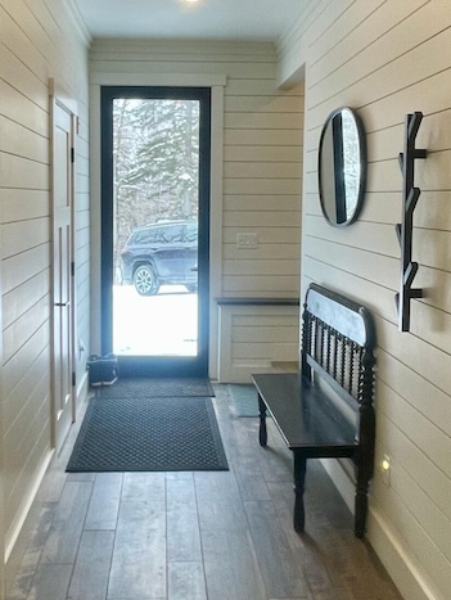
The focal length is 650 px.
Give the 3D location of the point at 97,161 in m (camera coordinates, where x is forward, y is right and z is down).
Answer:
(5.24, -1.05, -1.14)

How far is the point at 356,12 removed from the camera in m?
3.08

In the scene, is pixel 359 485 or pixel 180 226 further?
pixel 180 226

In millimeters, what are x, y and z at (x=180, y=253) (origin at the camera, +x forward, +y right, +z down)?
(5428, -379, -389)

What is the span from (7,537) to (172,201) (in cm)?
334

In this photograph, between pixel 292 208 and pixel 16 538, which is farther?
pixel 292 208

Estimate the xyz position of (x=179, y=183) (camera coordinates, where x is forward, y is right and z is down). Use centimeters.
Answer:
(536, -39, -97)

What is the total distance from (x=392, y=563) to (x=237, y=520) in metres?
0.75

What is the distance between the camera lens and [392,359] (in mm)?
2712

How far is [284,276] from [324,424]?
2360 millimetres

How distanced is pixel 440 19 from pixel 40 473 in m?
2.68

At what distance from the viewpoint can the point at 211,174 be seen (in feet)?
17.2

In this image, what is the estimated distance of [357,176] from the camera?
10.1ft

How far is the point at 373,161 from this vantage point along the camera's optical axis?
2906mm

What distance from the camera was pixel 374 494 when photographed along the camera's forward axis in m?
2.95

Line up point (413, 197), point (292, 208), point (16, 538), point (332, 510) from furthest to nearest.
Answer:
point (292, 208) > point (332, 510) > point (16, 538) > point (413, 197)

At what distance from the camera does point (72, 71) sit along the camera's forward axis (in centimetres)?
423

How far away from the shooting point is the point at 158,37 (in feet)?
16.5

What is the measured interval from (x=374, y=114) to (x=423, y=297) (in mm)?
959

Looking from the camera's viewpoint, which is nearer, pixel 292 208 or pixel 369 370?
pixel 369 370

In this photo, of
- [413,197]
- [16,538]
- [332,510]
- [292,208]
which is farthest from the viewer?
[292,208]

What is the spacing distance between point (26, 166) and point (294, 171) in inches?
117

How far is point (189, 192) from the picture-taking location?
5.38m
